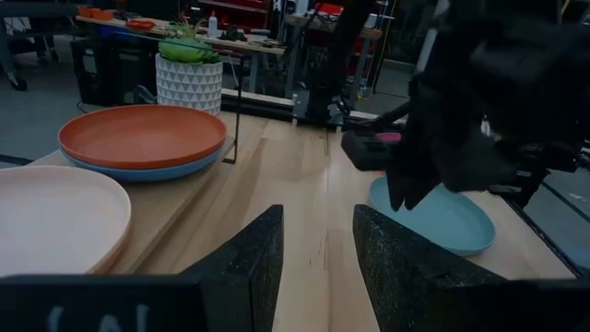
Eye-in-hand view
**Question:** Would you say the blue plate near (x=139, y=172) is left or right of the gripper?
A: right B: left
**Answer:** B

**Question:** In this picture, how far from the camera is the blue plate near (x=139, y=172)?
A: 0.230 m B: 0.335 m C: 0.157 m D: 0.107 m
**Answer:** B

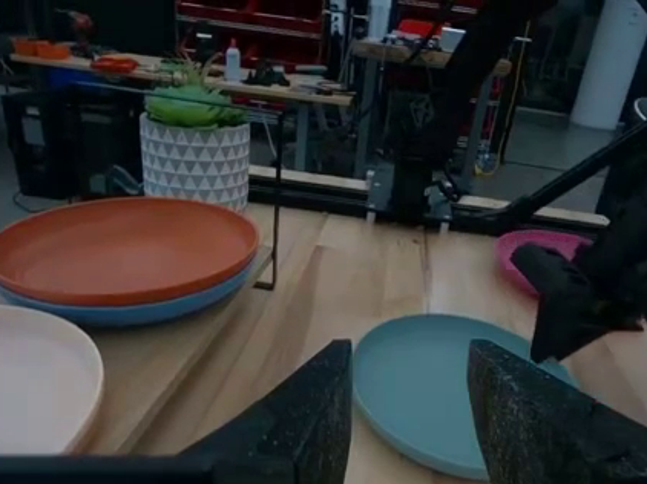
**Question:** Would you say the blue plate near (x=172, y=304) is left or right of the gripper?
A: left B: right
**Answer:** A

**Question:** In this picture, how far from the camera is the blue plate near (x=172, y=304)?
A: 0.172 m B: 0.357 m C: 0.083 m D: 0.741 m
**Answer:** B

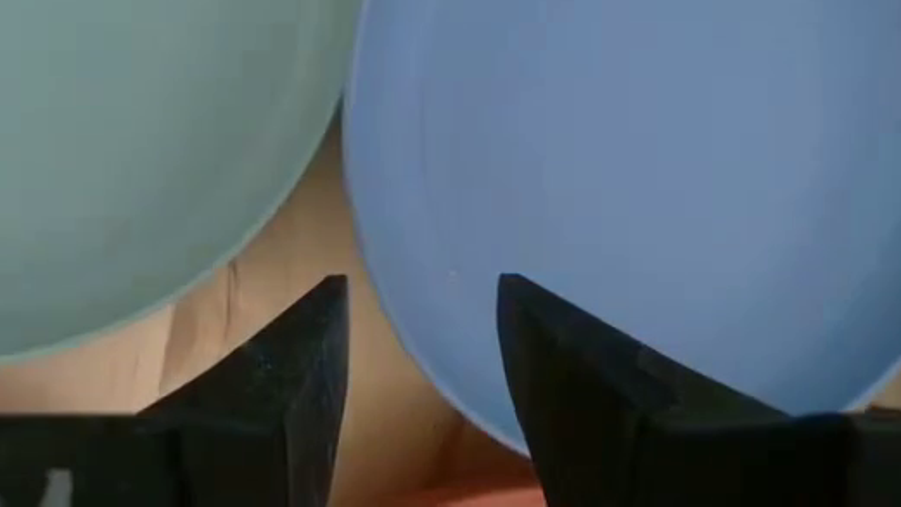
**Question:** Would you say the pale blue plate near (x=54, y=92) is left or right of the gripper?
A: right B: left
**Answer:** B

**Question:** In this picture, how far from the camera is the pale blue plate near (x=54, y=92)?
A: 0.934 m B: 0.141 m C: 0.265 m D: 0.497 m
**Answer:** B

